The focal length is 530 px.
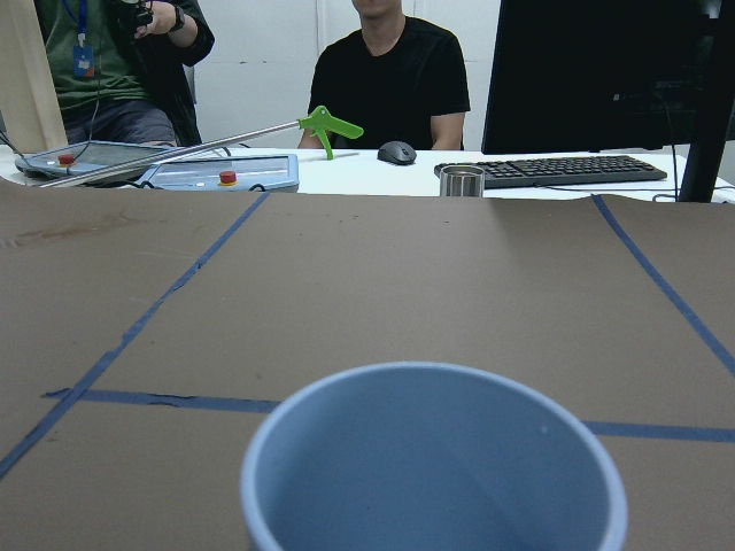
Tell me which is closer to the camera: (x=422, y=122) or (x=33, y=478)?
(x=33, y=478)

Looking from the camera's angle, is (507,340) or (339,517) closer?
(339,517)

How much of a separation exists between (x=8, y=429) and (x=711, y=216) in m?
0.663

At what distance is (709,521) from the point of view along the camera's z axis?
0.229m

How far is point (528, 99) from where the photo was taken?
0.673 metres

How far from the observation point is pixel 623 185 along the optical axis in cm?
104.6

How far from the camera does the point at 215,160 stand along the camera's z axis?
112.6 cm

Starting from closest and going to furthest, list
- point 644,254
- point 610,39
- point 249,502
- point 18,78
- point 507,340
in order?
1. point 249,502
2. point 507,340
3. point 644,254
4. point 610,39
5. point 18,78

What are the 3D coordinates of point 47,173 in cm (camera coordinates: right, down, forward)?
(-65.2, -20.3, 107.6)

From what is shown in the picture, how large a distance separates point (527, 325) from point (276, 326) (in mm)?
180

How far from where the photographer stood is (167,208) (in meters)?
0.624

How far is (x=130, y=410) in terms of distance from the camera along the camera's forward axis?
30.0 cm

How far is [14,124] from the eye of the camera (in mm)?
1301

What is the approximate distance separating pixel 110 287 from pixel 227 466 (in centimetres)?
24.5

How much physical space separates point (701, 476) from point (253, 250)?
1.280 ft

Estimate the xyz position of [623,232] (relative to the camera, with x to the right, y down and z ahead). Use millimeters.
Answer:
(260, -42, 544)

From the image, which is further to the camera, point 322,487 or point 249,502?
point 322,487

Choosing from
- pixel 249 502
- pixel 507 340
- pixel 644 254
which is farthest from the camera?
pixel 644 254

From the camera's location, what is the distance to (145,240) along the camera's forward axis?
0.535 meters

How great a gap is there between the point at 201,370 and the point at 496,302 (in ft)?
0.729

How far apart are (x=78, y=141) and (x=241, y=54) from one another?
3.724 feet

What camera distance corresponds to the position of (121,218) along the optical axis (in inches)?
23.29

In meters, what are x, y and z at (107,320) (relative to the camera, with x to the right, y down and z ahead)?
(-0.193, 0.035, 0.391)
